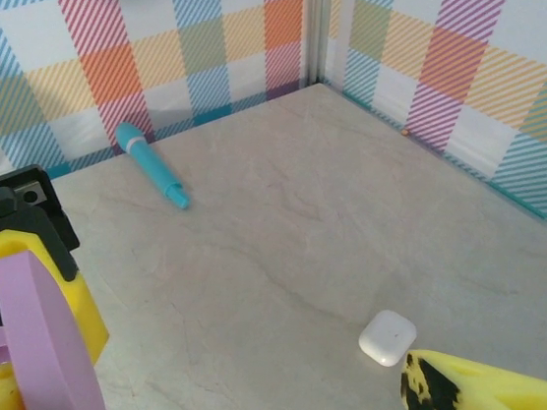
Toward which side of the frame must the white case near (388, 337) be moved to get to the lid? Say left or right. Left.
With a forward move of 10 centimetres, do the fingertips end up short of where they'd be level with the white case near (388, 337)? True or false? True.
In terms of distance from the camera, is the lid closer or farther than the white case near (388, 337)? Closer.
